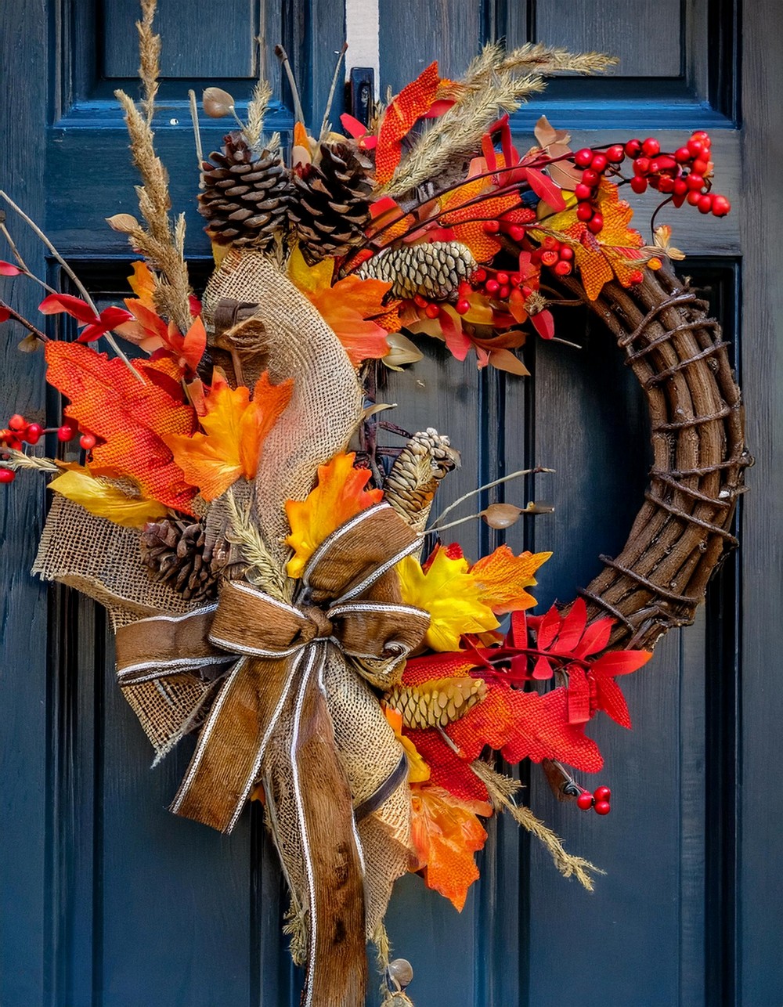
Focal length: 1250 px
Operator: How far back from the lens is the ribbon tail at [236, 740]? A rough figure will do.
Robot: 72 cm.
Operator: The orange maple leaf at [127, 416]: less than 30 cm from camera? (yes/no)
Robot: No.
Operator: Need depth of the red berry cluster at [652, 175] from the camera. A rough figure will do.
Robot: 72 cm.
Operator: Is it more than 100 cm from the camera to the pine cone at [331, 201]? (yes/no)
Robot: No.
Operator: How far away does the open pine cone at [244, 196] sit from the point where this was shot? A rough figure will do.
Robot: 72 cm.
Operator: Does the camera see the point at [237, 676] from a shorter distance than the point at [206, 848]? (yes/no)
Robot: Yes.
Operator: Determine whether the point at [385, 68] is located at a distance greater than 200 cm from the camera. (yes/no)
Robot: No.
